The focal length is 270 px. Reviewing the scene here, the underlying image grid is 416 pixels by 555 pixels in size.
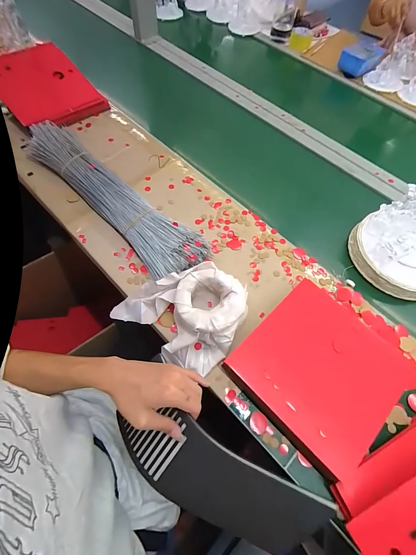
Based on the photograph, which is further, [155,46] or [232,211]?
[155,46]

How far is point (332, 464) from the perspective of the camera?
38.0 centimetres

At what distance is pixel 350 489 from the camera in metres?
0.374

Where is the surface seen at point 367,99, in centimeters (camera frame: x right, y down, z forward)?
(55.3, -61.8, 94.0)

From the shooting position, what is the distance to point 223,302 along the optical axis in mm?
464

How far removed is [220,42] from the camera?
1.173m

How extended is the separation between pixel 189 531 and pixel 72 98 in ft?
4.676

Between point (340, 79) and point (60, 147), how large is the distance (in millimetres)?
971

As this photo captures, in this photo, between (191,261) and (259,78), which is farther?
(259,78)

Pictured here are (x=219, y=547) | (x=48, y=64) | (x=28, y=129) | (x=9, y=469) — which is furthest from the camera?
(x=48, y=64)

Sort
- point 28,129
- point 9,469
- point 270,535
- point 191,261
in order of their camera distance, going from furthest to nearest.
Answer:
point 28,129 > point 191,261 > point 270,535 > point 9,469

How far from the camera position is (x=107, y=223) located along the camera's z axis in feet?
1.980

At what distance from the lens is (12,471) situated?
0.191m

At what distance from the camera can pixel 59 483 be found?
0.230m

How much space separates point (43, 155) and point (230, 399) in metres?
0.694

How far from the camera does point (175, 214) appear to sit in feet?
2.073

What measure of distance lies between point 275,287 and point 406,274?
25.8 cm

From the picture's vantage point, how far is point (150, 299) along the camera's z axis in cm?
50.2

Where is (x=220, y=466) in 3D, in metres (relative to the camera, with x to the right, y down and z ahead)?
(0.016, 0.240, 0.344)

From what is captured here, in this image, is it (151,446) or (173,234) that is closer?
(151,446)

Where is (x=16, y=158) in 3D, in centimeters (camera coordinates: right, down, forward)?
(-48.1, -29.9, 67.8)

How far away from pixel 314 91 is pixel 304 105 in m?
0.072

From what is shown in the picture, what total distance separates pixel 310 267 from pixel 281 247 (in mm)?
75
